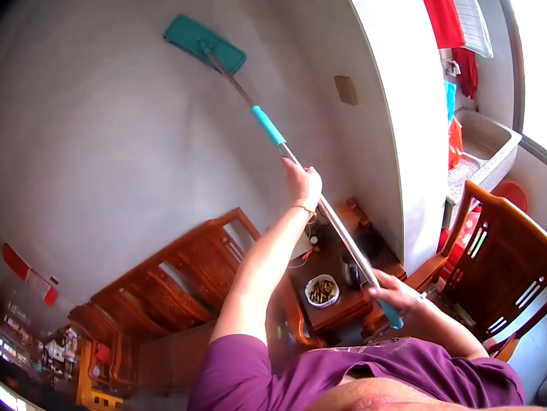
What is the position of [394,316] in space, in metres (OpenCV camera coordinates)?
(0.275, 0.253, 0.400)

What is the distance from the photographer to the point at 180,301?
1195 mm

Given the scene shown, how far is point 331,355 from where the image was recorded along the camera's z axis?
0.867 feet

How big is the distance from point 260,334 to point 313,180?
0.31 meters

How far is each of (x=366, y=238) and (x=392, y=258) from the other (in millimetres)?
187

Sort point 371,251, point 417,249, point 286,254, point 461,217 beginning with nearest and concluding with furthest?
point 286,254 < point 461,217 < point 417,249 < point 371,251

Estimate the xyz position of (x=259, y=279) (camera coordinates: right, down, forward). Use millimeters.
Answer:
(-24, 123, 353)

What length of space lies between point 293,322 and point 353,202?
710 millimetres

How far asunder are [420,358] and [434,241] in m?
0.95

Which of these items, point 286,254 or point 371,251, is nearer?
point 286,254

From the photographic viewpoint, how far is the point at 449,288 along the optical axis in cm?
72.1

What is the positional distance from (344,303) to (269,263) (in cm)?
75.3

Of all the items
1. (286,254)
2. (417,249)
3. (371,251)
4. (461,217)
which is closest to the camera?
(286,254)

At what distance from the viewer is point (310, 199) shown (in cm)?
43.5

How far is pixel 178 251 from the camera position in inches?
39.43

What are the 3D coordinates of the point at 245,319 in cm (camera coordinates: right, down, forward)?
(-4.3, 17.4, 30.4)

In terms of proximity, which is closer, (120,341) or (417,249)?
(417,249)

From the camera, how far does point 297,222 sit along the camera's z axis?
41.0 centimetres

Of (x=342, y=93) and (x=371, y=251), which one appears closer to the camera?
(x=342, y=93)

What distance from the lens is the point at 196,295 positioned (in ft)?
3.98

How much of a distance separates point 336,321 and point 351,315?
76mm

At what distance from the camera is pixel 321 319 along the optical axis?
96.0 cm

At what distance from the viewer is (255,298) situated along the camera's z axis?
13.38 inches
